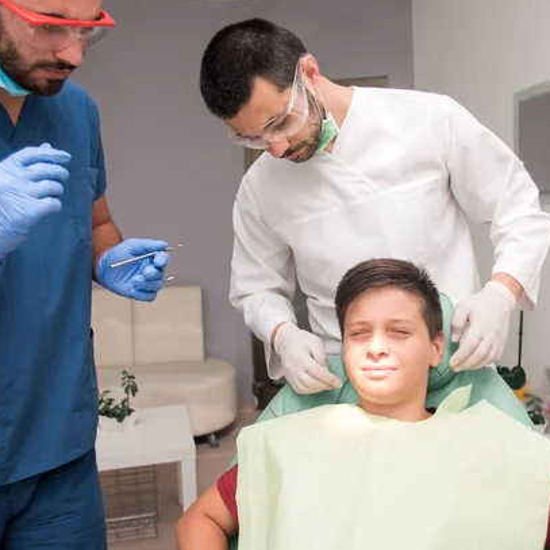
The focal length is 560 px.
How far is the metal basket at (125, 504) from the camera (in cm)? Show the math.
Endpoints: (129, 468), (129, 541)
True span ≈ 35.0 cm
Span in the image = 541 - 468 = 73 px
Distance = focal length * true span / span in the image = 560 * 35.0 / 73 = 268.5 cm
